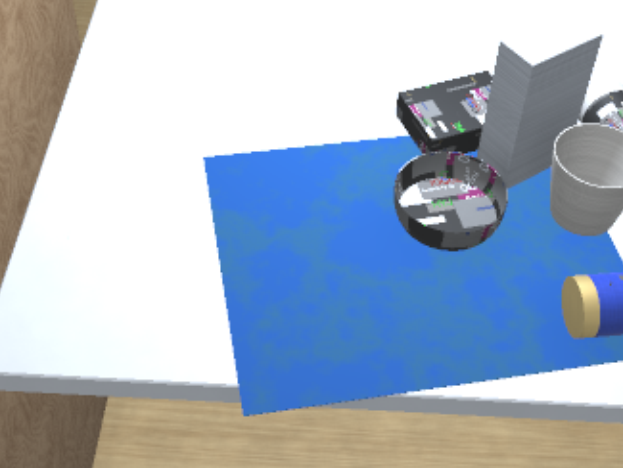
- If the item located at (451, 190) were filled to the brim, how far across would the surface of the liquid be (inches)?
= 4.5
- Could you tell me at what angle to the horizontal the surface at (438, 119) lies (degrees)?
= 0
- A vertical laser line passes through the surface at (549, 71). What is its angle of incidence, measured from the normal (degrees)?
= 90
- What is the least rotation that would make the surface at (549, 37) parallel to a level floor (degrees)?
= 0
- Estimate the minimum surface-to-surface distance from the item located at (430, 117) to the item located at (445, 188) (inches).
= 0.7
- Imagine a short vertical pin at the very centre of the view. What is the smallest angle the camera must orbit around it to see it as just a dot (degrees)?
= 42
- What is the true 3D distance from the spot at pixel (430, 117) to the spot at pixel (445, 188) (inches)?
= 3.4
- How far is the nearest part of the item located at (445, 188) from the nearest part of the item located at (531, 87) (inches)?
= 0.6
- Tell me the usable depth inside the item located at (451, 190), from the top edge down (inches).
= 1.3
